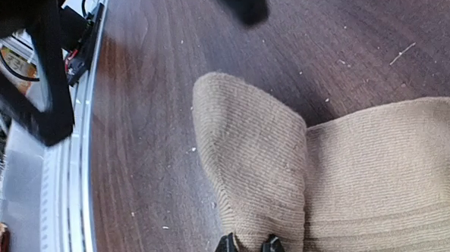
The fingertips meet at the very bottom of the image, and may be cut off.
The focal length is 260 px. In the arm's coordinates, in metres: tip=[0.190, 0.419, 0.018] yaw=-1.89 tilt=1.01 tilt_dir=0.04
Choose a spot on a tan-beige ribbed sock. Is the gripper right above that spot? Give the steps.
Tan-beige ribbed sock: pixel (387, 178)
Where the gripper would land: (250, 246)
Error right in the image ≈ 0.054 m
Error up in the image ≈ 0.020 m
Image right, in the arm's axes = (cos(yaw), sin(yaw)) = (cos(-1.89), sin(-1.89)) = (-0.314, -0.949)
Image up, in the arm's axes = (-sin(yaw), cos(yaw)) = (0.949, -0.314)
Move = error right · image right + error up · image up = 0.054 · (-0.314, -0.949) + 0.020 · (0.949, -0.314) = (0.002, -0.058) m
Target = tip + move = (0.190, 0.419) + (0.002, -0.058) = (0.192, 0.361) m
Distance to move = √(0.002² + (-0.058)²) = 0.058 m
Lined up (within 0.02 m)? 0.058 ≥ 0.02, so no
